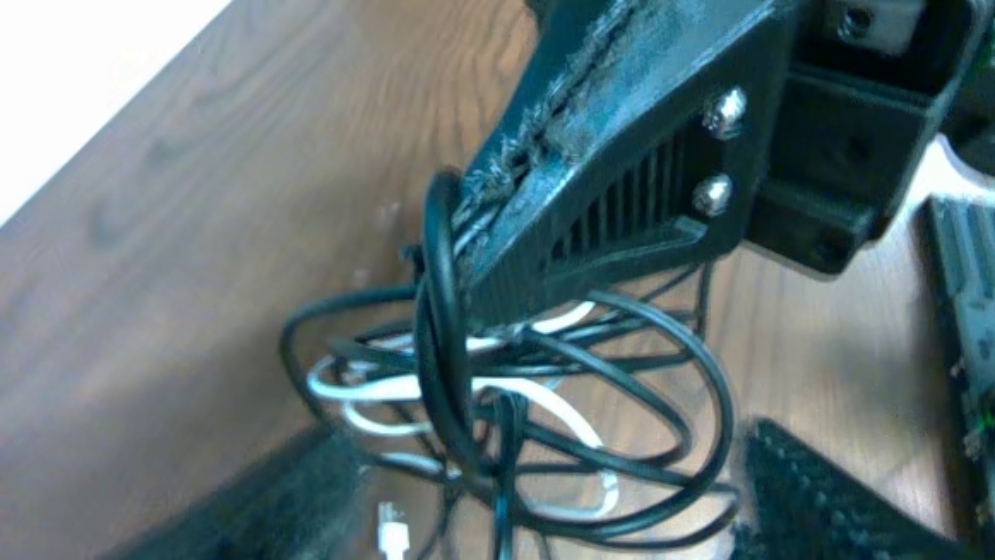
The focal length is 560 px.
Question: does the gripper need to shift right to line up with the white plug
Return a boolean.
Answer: False

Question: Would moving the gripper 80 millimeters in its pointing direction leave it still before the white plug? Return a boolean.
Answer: True

